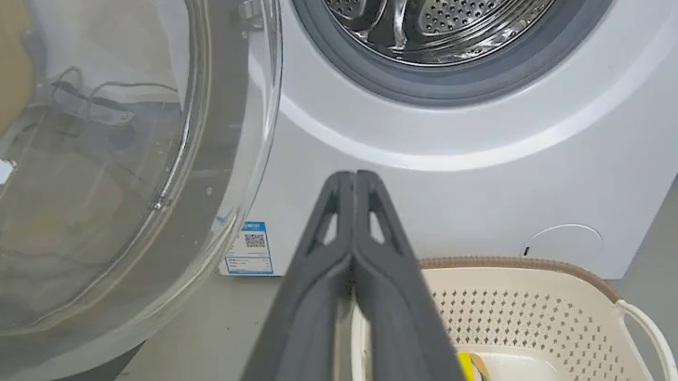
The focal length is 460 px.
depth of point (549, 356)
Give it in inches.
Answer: about 23.2 in
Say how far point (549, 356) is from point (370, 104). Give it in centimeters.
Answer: about 39.9 cm
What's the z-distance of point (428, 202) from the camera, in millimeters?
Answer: about 586 mm
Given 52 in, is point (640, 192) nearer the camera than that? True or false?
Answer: true
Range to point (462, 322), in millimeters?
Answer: about 594 mm
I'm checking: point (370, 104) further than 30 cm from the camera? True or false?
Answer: true
